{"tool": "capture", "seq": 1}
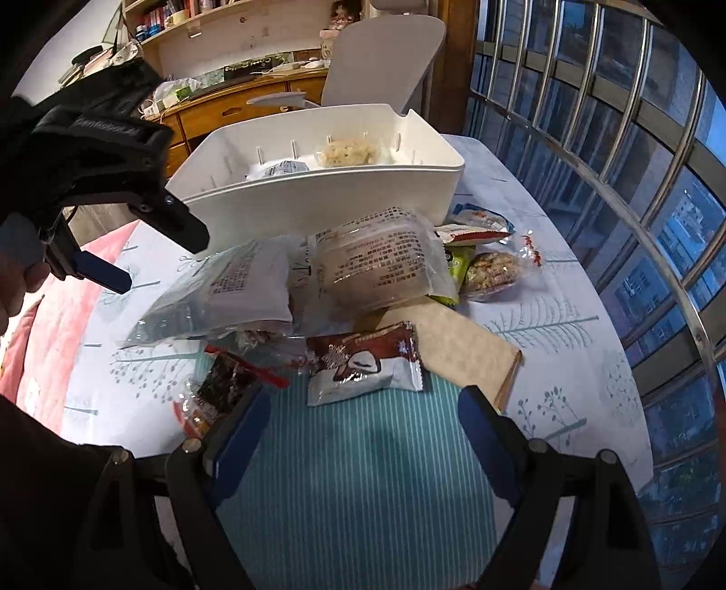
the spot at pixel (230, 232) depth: 25 centimetres
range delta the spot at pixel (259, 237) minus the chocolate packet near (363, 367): 7 centimetres
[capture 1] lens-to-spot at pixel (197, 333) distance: 14 centimetres
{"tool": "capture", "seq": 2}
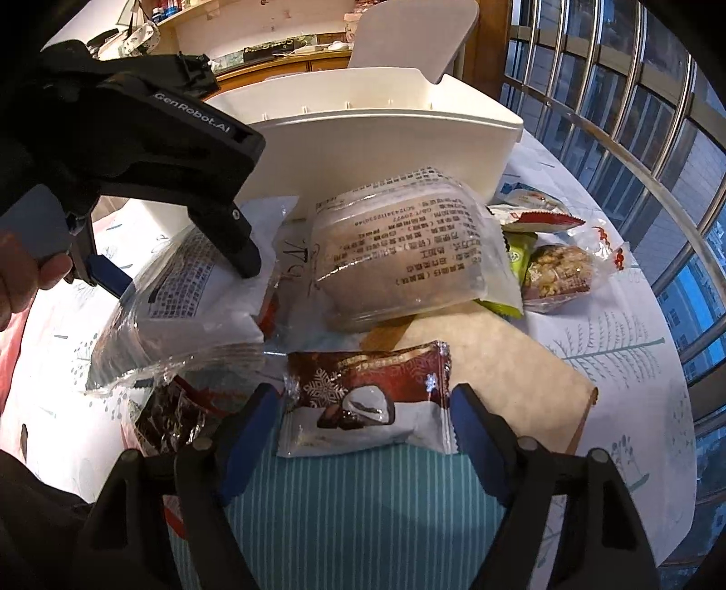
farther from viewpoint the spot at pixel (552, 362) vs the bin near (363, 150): the bin near (363, 150)
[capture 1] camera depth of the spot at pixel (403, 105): 58 centimetres
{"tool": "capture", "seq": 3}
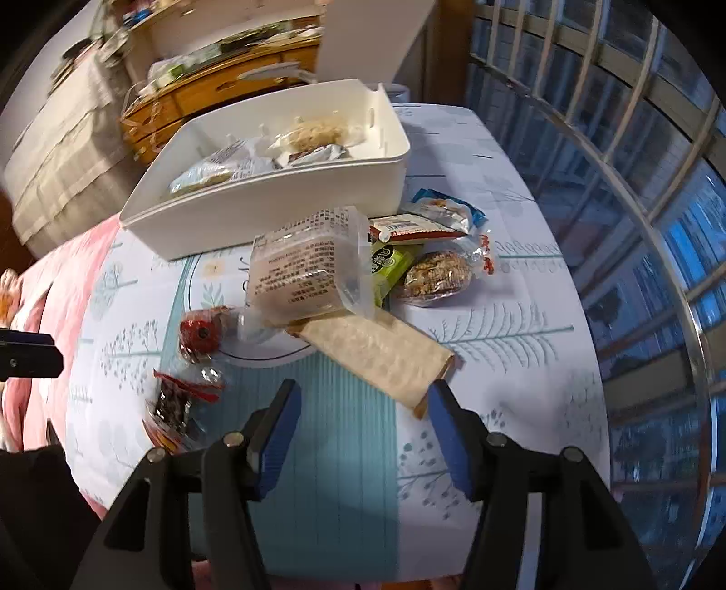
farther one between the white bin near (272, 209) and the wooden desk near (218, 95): the wooden desk
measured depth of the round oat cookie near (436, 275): 21 centimetres
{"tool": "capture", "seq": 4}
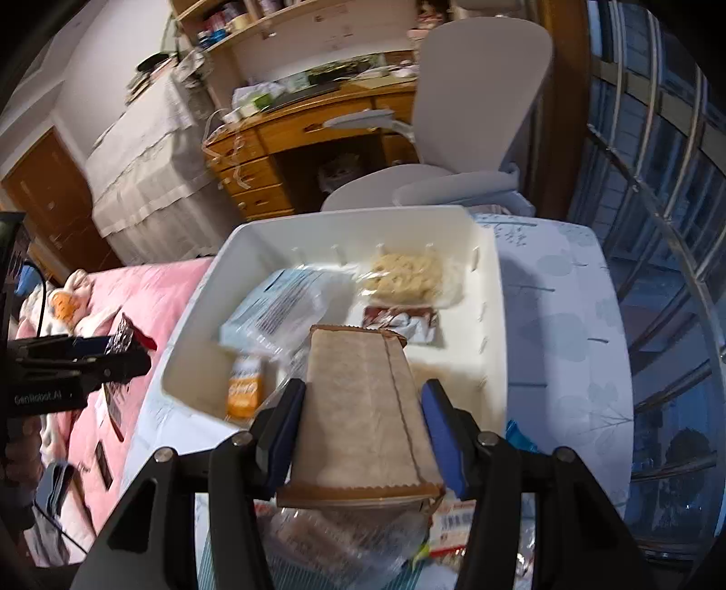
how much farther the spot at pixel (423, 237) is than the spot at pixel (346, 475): 22 centimetres
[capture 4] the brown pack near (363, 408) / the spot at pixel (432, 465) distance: 4 centimetres
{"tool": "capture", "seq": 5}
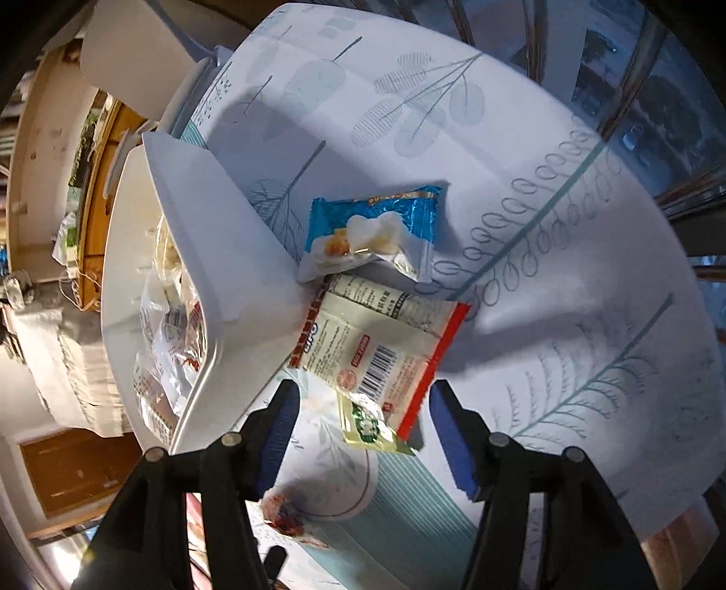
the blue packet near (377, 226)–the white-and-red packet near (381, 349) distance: 6 centimetres
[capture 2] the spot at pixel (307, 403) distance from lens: 12 centimetres
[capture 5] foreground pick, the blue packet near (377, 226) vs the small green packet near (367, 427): the blue packet
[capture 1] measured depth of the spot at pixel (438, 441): 17 centimetres
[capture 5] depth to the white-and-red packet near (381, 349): 13 centimetres
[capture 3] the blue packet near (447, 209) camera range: 24 centimetres
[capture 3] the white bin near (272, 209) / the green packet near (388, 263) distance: 12 centimetres
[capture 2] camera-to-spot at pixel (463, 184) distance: 15 centimetres
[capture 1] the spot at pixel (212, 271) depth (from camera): 18 centimetres
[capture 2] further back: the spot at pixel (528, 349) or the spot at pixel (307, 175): the spot at pixel (307, 175)
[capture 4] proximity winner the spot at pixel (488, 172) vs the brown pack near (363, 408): the brown pack near (363, 408)
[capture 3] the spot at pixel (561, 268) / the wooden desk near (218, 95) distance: 126 centimetres
